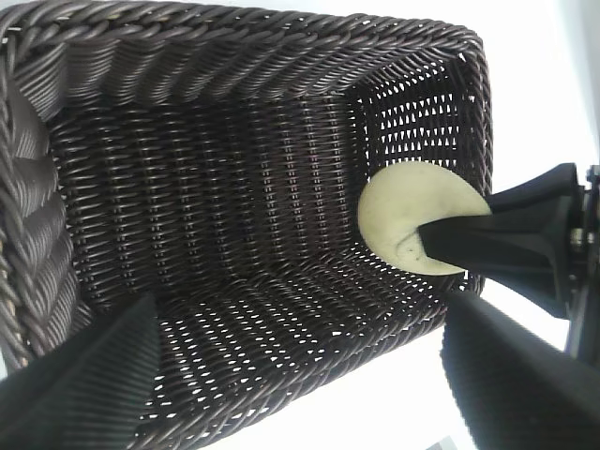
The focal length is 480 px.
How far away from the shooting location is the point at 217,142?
289mm

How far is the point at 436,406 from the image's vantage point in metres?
0.486

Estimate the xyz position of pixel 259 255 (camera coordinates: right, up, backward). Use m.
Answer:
(-0.030, -0.028, -0.316)

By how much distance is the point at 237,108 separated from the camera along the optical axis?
0.299 m

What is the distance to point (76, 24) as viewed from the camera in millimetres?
157

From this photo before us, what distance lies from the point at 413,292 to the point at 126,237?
0.169 metres

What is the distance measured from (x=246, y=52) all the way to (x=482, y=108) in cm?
14.9

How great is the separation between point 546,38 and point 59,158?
0.522 metres

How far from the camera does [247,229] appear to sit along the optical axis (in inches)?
12.12

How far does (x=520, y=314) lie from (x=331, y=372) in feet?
1.284

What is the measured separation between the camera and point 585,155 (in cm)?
61.9

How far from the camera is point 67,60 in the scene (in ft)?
0.576

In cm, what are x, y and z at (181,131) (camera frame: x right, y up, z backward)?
(-7.1, 4.6, -27.6)

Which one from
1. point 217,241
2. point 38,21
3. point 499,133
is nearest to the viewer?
point 38,21

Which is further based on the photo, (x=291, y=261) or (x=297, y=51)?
(x=291, y=261)

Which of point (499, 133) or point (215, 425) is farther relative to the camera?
point (499, 133)

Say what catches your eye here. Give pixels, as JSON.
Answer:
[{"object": "pastry", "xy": [415, 231]}]

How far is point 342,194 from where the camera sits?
350 mm
